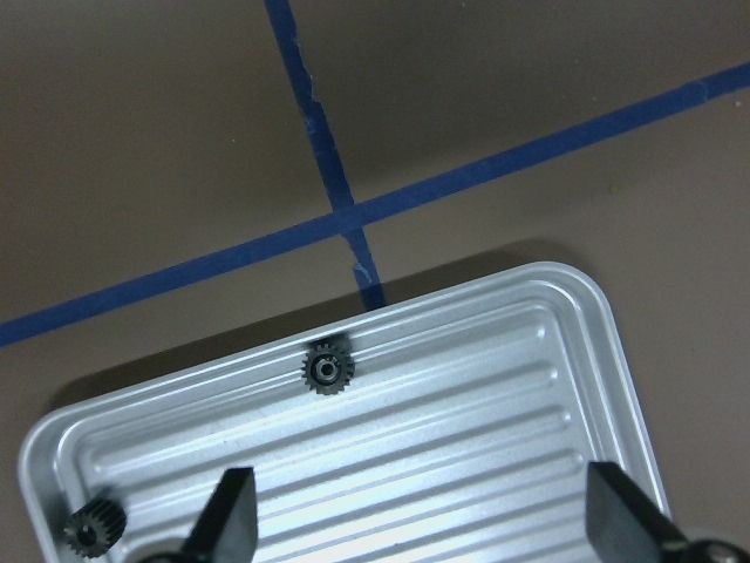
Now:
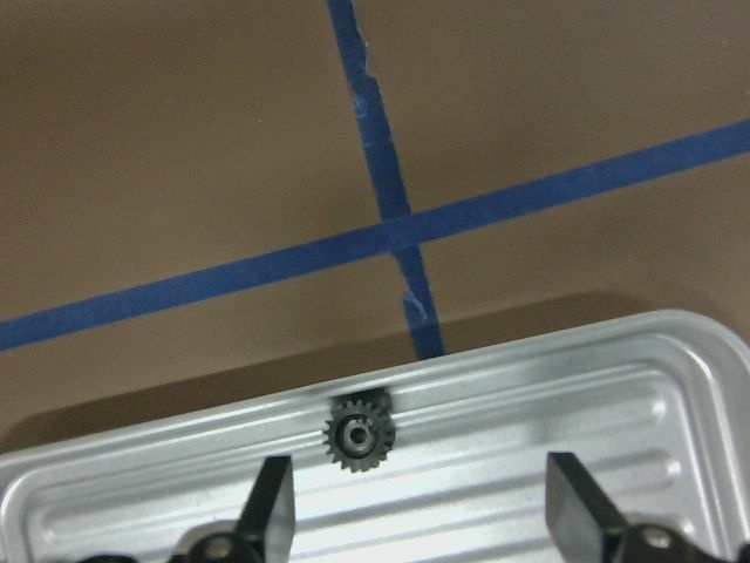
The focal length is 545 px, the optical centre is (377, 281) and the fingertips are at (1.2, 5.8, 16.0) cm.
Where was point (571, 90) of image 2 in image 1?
[465, 105]
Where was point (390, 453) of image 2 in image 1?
[352, 380]
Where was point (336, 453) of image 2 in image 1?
[312, 383]
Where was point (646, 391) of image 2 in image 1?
[531, 320]
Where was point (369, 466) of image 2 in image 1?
[337, 390]
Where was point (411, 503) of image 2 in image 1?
[370, 415]
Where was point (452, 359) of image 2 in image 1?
[391, 309]
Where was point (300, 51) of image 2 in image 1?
[260, 84]
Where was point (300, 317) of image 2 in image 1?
[277, 287]
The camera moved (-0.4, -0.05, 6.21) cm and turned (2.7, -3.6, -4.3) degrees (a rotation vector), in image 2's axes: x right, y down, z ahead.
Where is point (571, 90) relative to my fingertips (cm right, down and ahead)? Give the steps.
In image 1: (465, 105)
Lens distortion: small
With the camera's turn undone = (465, 105) rotated by (-2.7, 3.6, 4.3) degrees = (511, 139)
Disparity in x = 511 - 571 = -60 px
Pixels from centre = 511 - 377 = 134 px
Depth = (focal length · move right - pixels from centre · move ahead) / disparity = (545 · (-0.4) - 134 · 6.21) / (-60) = (-218 - 832.14) / (-60) = -1050.14 / (-60) = 17.5 cm
Right of the camera = (x - centre x) · depth / focal length = (571 - 377) · 17.5 / 545 = 6.2 cm
Down from the camera = (y - centre y) · depth / focal length = (90 - 281) · 17.5 / 545 = -6.1 cm
From the fingertips = (right, down, depth) - fingertips = (6.2, -6.1, 17.5) - (1.2, 5.8, 16.0) = (5.0, -11.9, 1.5) cm
Between the fingers? no
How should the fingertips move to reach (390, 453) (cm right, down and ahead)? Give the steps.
In image 1: (352, 380)
Lens distortion: small
With the camera's turn undone = (352, 380) rotated by (-2.7, 3.6, 4.3) degrees = (378, 406)
Disparity in y = 406 - 453 = -47 px
Pixels from centre = 406 - 281 = 125 px
Depth = (focal length · move down - pixels from centre · move ahead) / disparity = (545 · (-0.05) - 125 · 6.21) / (-47) = (-27.25 - 776.25) / (-47) = -803.5 / (-47) = 17.1 cm
Right of the camera = (x - centre x) · depth / focal length = (390 - 377) · 17.1 / 545 = 0.4 cm
Down from the camera = (y - centre y) · depth / focal length = (453 - 281) · 17.1 / 545 = 5.4 cm
From the fingertips = (right, down, depth) - fingertips = (0.4, 5.4, 17.1) - (1.2, 5.8, 16.0) = (-0.8, -0.4, 1.1) cm
Between the fingers? maybe
